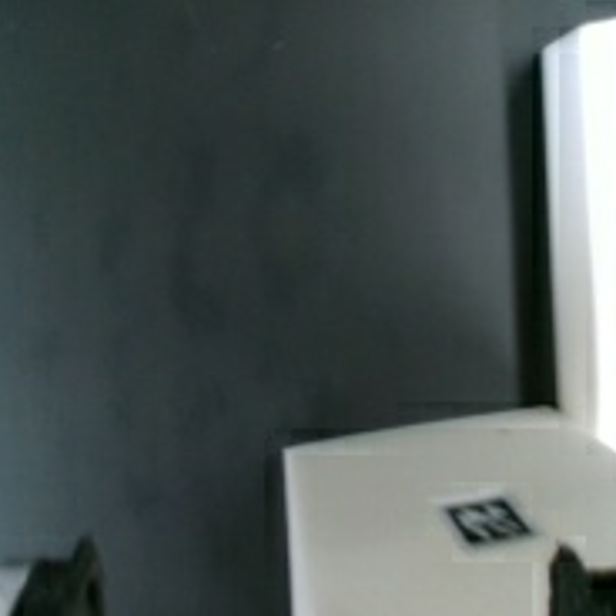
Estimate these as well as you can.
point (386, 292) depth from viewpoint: 23.4cm
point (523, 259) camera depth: 23.9cm
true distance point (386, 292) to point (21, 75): 16.2cm
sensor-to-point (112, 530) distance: 22.7cm
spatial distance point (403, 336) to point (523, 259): 5.7cm
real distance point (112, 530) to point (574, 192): 21.0cm
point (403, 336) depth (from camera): 23.5cm
